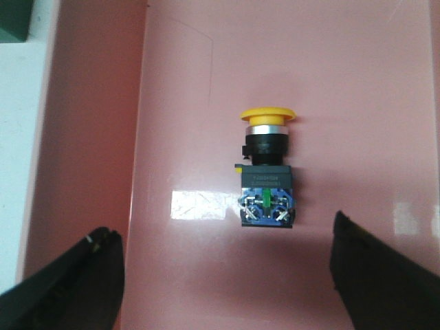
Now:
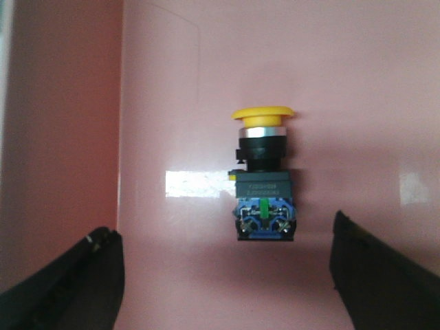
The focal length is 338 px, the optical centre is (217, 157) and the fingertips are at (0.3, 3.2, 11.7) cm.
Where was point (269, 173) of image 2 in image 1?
[272, 166]
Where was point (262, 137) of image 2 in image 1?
[266, 134]
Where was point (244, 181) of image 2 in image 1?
[249, 173]
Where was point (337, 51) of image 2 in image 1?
[336, 64]
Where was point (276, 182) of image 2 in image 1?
[278, 175]
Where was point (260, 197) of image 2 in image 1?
[263, 188]
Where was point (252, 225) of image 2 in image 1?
[255, 213]
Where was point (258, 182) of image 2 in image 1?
[261, 174]
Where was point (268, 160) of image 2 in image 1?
[271, 155]
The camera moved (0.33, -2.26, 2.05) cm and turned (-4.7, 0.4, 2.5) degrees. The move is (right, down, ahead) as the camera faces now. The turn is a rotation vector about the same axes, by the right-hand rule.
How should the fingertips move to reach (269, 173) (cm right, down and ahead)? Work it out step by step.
Same point in image 1: (272, 166)
Lens distortion: small
Without the rotation = (272, 166) rotated by (4.7, -0.4, -2.5) degrees = (269, 136)
Shift in y = 136 - 173 = -37 px
Pixels from centre = 136 - 157 = -21 px
Depth = (focal length · move down - pixels from centre · move ahead) / shift = (338 · (-2.26) - (-21) · 2.05) / (-37) = (-763.88 - (-43.05)) / (-37) = -720.83 / (-37) = 19.5 cm
Right of the camera = (x - centre x) · depth / focal length = (269 - 217) · 19.5 / 338 = 3.0 cm
Down from the camera = (y - centre y) · depth / focal length = (173 - 157) · 19.5 / 338 = 0.9 cm
From the fingertips = (right, down, depth) - fingertips = (3.0, 0.9, 19.5) - (0.3, 3.2, 11.7) = (2.7, -2.3, 7.8) cm
Between the fingers? no
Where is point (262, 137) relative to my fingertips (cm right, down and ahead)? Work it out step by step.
Same point in image 1: (266, 134)
Lens distortion: small
Without the rotation = (266, 134) rotated by (4.7, -0.4, -2.5) degrees = (262, 104)
Shift in y = 104 - 137 = -33 px
Pixels from centre = 104 - 157 = -53 px
Depth = (focal length · move down - pixels from centre · move ahead) / shift = (338 · (-2.26) - (-53) · 2.05) / (-33) = (-763.88 - (-108.65)) / (-33) = -655.23 / (-33) = 19.9 cm
Right of the camera = (x - centre x) · depth / focal length = (262 - 217) · 19.9 / 338 = 2.6 cm
Down from the camera = (y - centre y) · depth / focal length = (137 - 157) · 19.9 / 338 = -1.2 cm
From the fingertips = (right, down, depth) - fingertips = (2.6, -1.2, 19.9) - (0.3, 3.2, 11.7) = (2.3, -4.4, 8.2) cm
Between the fingers? no
